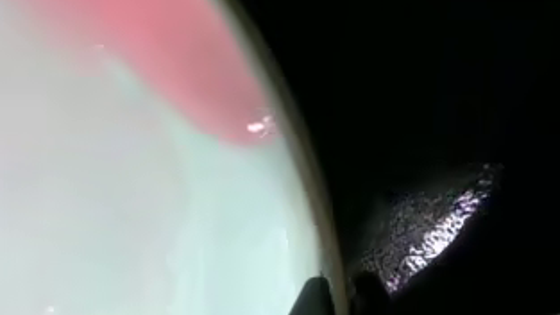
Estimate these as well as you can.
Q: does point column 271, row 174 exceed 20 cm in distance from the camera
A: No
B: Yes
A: A
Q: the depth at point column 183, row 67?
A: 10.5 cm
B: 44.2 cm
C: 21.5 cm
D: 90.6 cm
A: A
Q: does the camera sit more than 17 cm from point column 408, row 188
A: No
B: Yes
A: A
